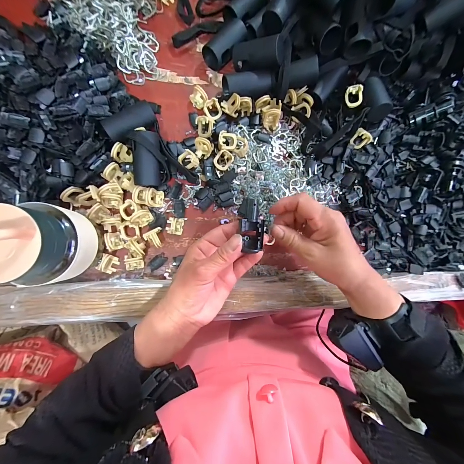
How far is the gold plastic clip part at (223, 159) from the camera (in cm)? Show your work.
Edges: (229, 151), (217, 170)
Real size ≈ 2.9 cm
Apparent size = √((229 − 217)² + (170 − 151)²) = 22 px
Focal length ≈ 220 px
Distance = focal length × real size ÷ apparent size = 220 × 2.9 ÷ 22 = 29.0 cm
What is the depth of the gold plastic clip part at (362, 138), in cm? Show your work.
Edges: (367, 131), (354, 149)
Real size ≈ 3.1 cm
Apparent size = √((367 − 354)² + (149 − 131)²) = 22 px
Distance = focal length × real size ÷ apparent size = 220 × 3.1 ÷ 22 = 31.0 cm
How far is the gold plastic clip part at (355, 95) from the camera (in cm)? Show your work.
Edges: (354, 84), (354, 108)
Real size ≈ 3.3 cm
Apparent size = 108 − 84 = 24 px
Distance = focal length × real size ÷ apparent size = 220 × 3.3 ÷ 24 = 30.2 cm
